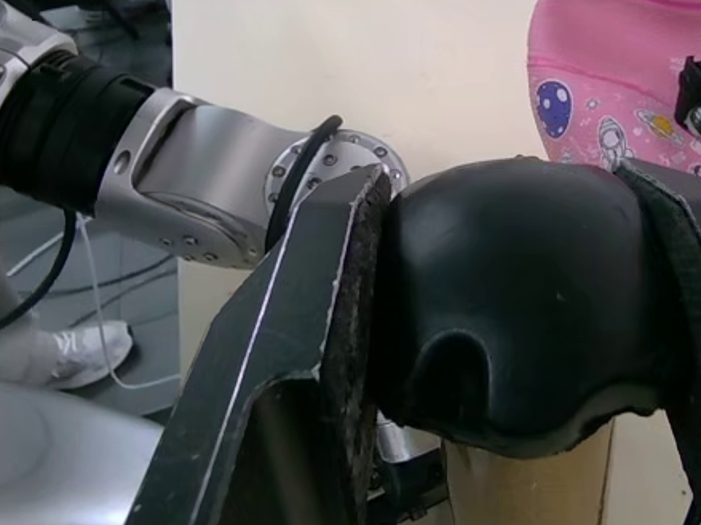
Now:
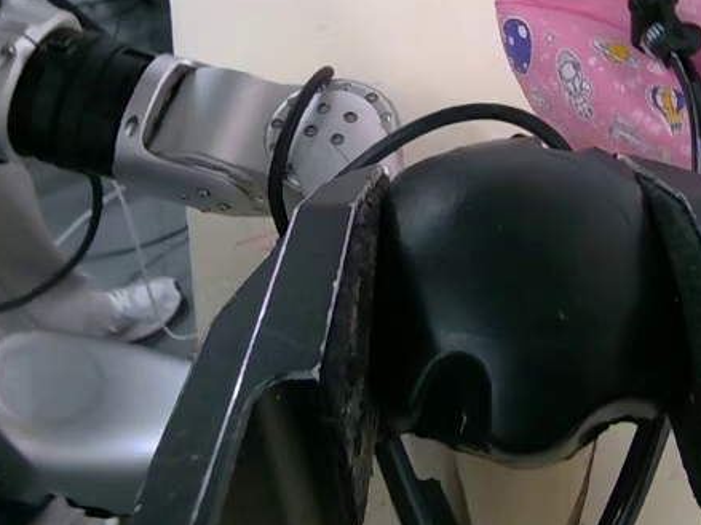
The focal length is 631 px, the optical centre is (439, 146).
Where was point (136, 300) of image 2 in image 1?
[84, 344]
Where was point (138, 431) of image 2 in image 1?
[85, 501]
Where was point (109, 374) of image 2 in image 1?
[60, 432]
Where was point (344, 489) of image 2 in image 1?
on the gripper
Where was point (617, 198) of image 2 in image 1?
on the gripper
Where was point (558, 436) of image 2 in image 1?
on the gripper
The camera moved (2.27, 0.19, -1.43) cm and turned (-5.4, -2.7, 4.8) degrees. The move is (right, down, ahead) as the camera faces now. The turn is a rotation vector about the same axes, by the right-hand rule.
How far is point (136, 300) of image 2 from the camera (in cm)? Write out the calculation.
Same point in image 1: (84, 344)
Lens distortion: small
Corrected for the turn = (84, 344) rotated by (5.4, 2.7, -4.8) degrees = (145, 303)
Parallax in x = 145 - 136 = 9 px, too small to triangulate
Depth ≈ 113.1 cm
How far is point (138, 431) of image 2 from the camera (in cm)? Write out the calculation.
Same point in image 1: (85, 501)
Lens distortion: small
Corrected for the turn = (85, 501) rotated by (5.4, 2.7, -4.8) degrees = (165, 444)
Parallax in x = 165 - 138 = 27 px
Pixels from centre = 165 - 439 = -274 px
Depth = (focal length × move right - pixels from centre × move ahead) / parallax = (631 × 2.27 - (-274) × (-1.43)) / 27 = (1432.37 - 391.82) / 27 = 1040.55 / 27 = 38.5 cm
